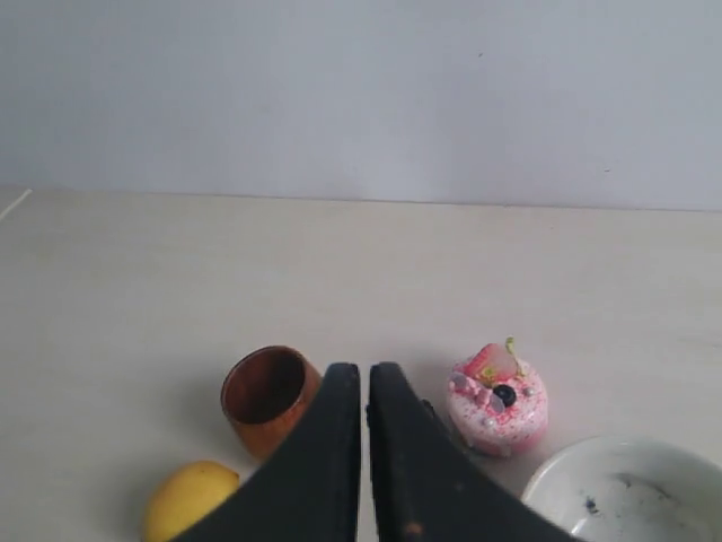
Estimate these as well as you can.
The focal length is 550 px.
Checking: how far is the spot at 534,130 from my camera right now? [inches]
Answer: I'd estimate 20.2 inches.
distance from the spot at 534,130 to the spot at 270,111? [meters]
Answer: Roughly 0.282 meters in a straight line.
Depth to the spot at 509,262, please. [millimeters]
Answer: The spot at 509,262 sits about 535 millimeters away.
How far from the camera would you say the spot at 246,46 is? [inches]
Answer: 22.2 inches or so.
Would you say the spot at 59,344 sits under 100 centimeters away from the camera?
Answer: yes
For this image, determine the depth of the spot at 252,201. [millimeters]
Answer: The depth is 715 millimeters.
